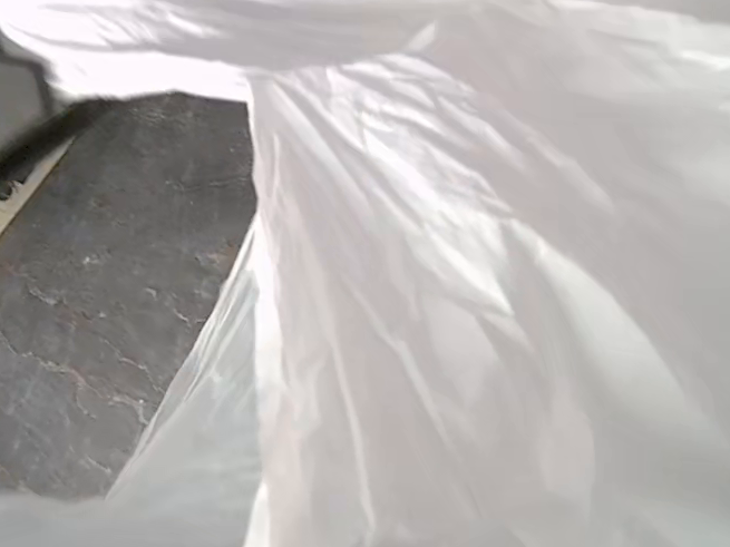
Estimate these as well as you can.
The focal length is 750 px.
1. What's the camera depth reading for the spot at (9, 7)?
That's 18.4 cm.
2. What's the range from the camera to the spot at (69, 474)?
Roughly 44.1 cm.
3. The spot at (7, 453): less than 20 cm from camera? (Y/N)
N
4. What's the depth of the spot at (185, 285) in this frame?
I'd say 43.8 cm.
